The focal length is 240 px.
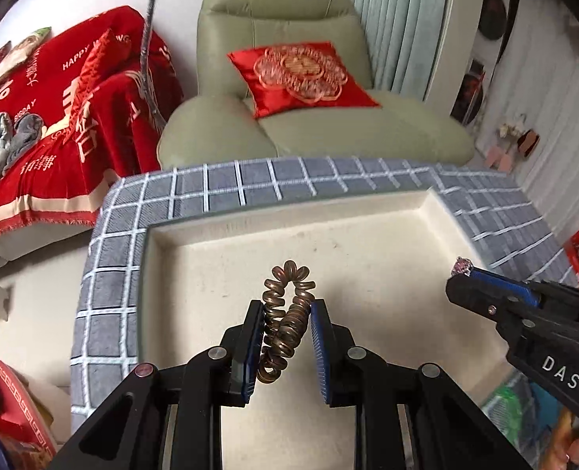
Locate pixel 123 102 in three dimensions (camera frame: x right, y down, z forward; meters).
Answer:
(-0.425, -0.349, 0.452)

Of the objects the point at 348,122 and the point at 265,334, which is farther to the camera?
the point at 348,122

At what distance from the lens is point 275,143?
50.8cm

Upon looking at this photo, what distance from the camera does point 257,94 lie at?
2.133ft

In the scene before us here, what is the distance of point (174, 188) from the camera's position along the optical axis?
253 mm

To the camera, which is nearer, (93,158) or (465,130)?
(93,158)

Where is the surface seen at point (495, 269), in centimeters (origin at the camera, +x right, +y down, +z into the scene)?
(24.5, 3.8, 21.1)

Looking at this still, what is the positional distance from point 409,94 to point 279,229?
108.2 centimetres

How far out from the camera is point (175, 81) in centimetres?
97.0

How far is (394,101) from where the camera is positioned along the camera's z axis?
29.57 inches

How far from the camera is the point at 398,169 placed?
0.309m

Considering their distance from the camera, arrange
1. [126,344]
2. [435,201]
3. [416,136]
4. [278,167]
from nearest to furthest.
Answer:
[126,344] → [435,201] → [278,167] → [416,136]

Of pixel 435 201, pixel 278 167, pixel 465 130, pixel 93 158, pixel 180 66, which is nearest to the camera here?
pixel 435 201

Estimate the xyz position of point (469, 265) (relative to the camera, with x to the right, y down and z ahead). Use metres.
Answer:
(0.121, 0.019, 0.131)

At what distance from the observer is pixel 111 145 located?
49.3 centimetres

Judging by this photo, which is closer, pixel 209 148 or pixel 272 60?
pixel 209 148

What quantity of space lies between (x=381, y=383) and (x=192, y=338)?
0.138 metres

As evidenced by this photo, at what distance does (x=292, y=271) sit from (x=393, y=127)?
654mm

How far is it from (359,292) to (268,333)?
0.101 m

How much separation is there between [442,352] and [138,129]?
2.405 ft

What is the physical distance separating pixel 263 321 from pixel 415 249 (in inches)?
7.06

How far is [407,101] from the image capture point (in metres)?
0.748

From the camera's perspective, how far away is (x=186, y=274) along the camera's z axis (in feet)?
0.610
